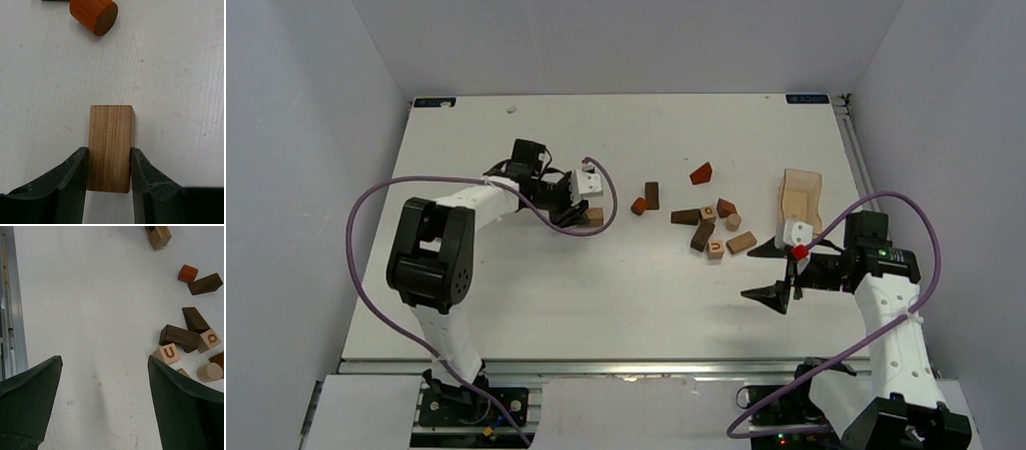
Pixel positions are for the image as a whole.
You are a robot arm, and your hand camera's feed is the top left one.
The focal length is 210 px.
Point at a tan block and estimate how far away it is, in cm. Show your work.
Location: (111, 138)
Opposite edges: (109, 191), (113, 105)
Apparent size = sqrt((113 - 109)**2 + (191 - 105)**2) = 86 px
Real size ~ 5.9 cm
Depth = focal length * real size / apparent size = 210 * 5.9 / 86 = 14.4 cm
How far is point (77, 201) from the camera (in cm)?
10.9
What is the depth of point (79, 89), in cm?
19.0
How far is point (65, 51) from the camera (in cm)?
19.2
